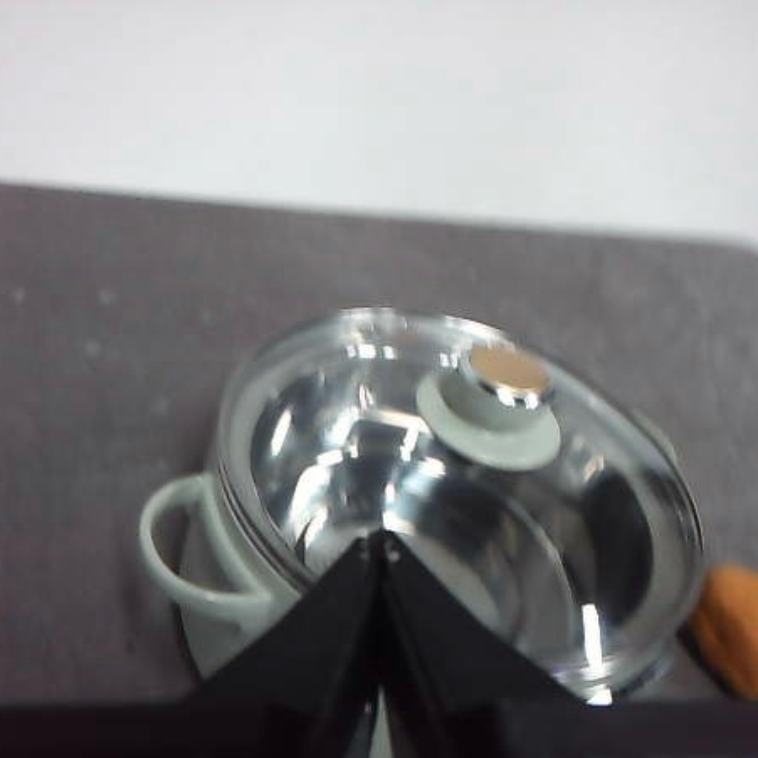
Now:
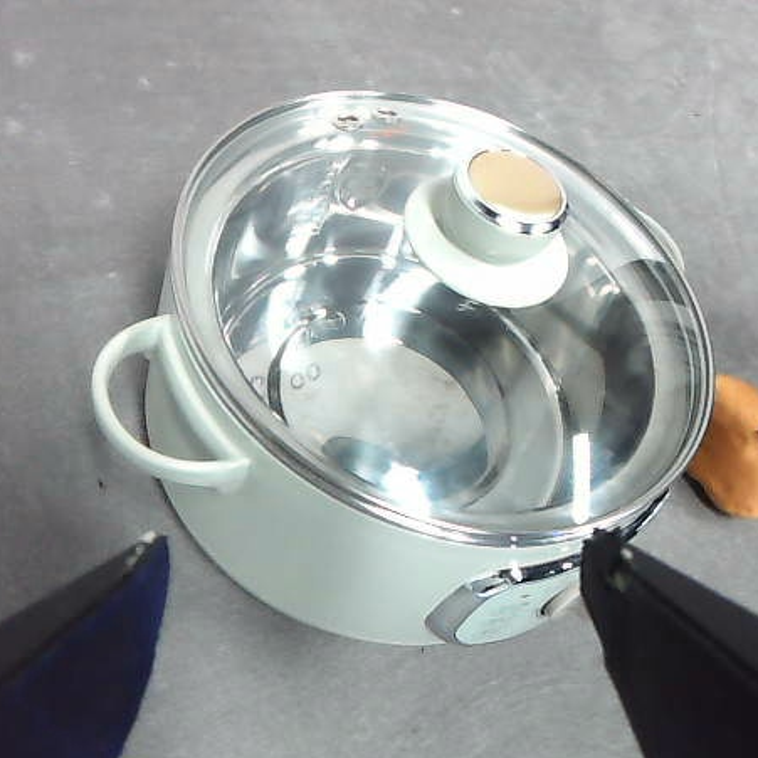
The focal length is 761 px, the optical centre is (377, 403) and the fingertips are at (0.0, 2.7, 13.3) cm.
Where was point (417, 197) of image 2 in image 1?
[428, 383]
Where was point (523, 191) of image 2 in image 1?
[516, 372]
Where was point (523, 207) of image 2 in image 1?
[517, 384]
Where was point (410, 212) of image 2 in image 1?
[423, 395]
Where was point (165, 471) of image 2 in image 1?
[196, 601]
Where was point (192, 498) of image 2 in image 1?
[214, 640]
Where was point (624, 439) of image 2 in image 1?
[625, 601]
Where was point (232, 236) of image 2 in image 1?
[271, 419]
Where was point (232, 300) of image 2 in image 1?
[267, 474]
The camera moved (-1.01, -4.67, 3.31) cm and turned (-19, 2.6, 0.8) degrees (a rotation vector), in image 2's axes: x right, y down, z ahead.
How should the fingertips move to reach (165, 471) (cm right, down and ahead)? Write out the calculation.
Same point in image 1: (196, 601)
Lens distortion: small
With the camera's turn undone = (196, 601) rotated by (19, -2.6, -0.8) degrees = (166, 348)
Disparity in y = 348 − 471 = -123 px
Pixels from centre = 348 − 403 = -55 px
Depth = (focal length × move down − pixels from centre × move ahead) / disparity = (761 × (-4.67) − (-55) × 3.31) / (-123) = (-3553.87 − (-182.05)) / (-123) = -3371.82 / (-123) = 27.4 cm
Right of the camera = (x − centre x) × depth / focal length = (165 − 377) × 27.4 / 761 = -7.6 cm
Down from the camera = (y − centre y) × depth / focal length = (471 − 403) × 27.4 / 761 = 2.4 cm
Offset = (right, down, depth) − fingertips = (-7.6, 2.4, 27.4) − (0.0, 2.7, 13.3) = (-7.6, -0.3, 14.1) cm
Is that point where the fingertips would close? no
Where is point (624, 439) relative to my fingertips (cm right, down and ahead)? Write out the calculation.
Same point in image 1: (625, 601)
Lens distortion: small
With the camera's turn undone = (625, 601) rotated by (19, -2.6, -0.8) degrees = (582, 340)
Disparity in y = 340 − 439 = -99 px
Pixels from centre = 340 − 403 = -63 px
Depth = (focal length × move down − pixels from centre × move ahead) / disparity = (761 × (-4.67) − (-63) × 3.31) / (-99) = (-3553.87 − (-208.53)) / (-99) = -3345.34 / (-99) = 33.8 cm
Right of the camera = (x − centre x) × depth / focal length = (624 − 377) × 33.8 / 761 = 11.0 cm
Down from the camera = (y − centre y) × depth / focal length = (439 − 403) × 33.8 / 761 = 1.6 cm
Offset = (right, down, depth) − fingertips = (11.0, 1.6, 33.8) − (0.0, 2.7, 13.3) = (11.0, -1.1, 20.5) cm
Is that point where the fingertips would close? no
